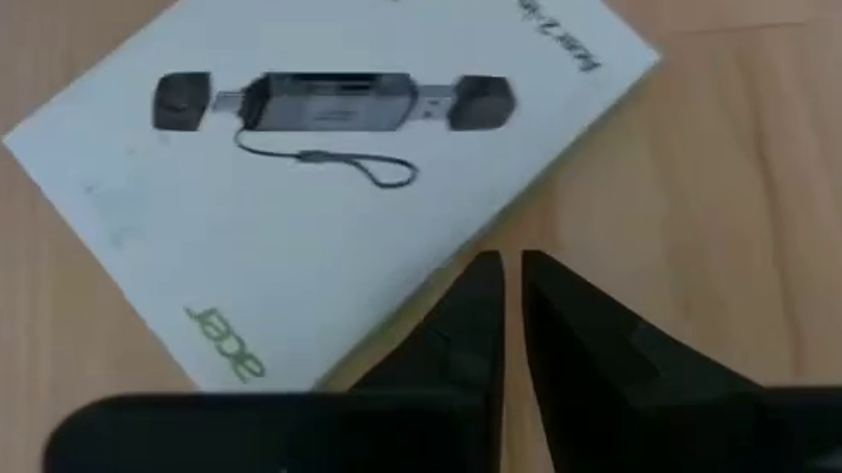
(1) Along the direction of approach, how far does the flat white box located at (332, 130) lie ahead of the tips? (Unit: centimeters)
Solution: approximately 1.7 centimeters
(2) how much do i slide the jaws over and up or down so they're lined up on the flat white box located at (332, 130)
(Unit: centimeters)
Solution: left: 3.6 centimeters, then up: 2.3 centimeters
